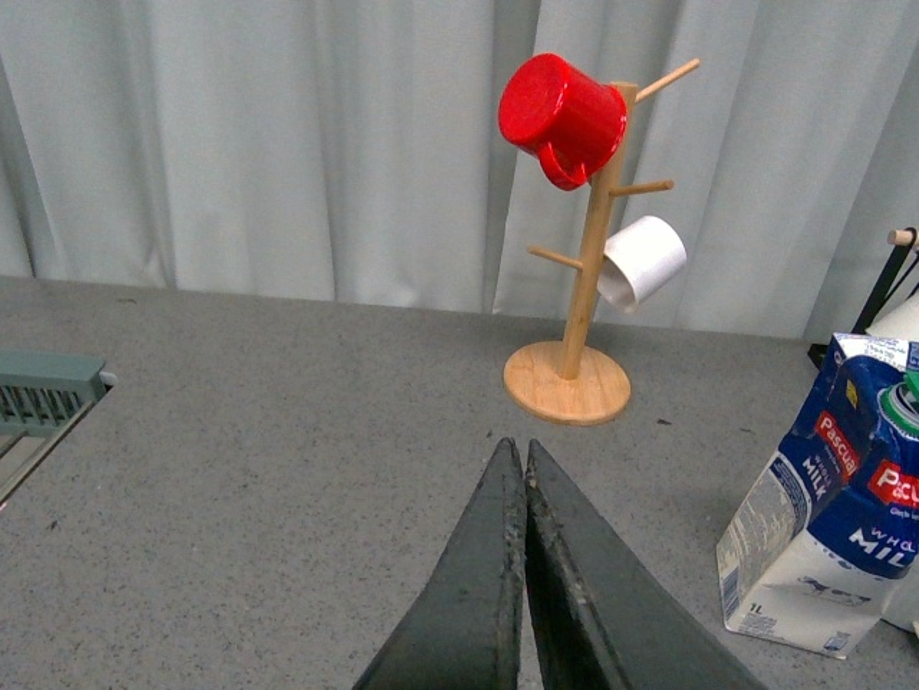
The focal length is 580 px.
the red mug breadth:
9.2 centimetres.
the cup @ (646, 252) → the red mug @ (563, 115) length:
16.9 centimetres.
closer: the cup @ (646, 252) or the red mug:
The red mug.
